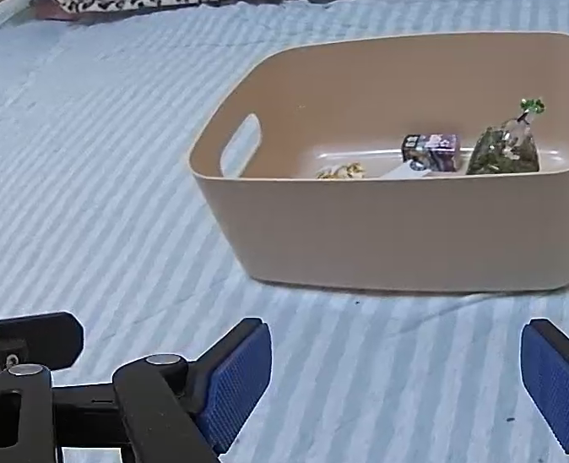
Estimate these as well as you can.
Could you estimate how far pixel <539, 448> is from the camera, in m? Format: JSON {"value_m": 0.346}
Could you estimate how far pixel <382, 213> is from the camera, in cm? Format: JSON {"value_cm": 40.6}
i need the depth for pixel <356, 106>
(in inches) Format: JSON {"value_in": 23.3}
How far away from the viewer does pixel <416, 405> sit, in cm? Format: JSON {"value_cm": 39.5}
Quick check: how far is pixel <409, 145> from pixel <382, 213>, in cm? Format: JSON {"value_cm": 18.4}
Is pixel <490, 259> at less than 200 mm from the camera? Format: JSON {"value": false}
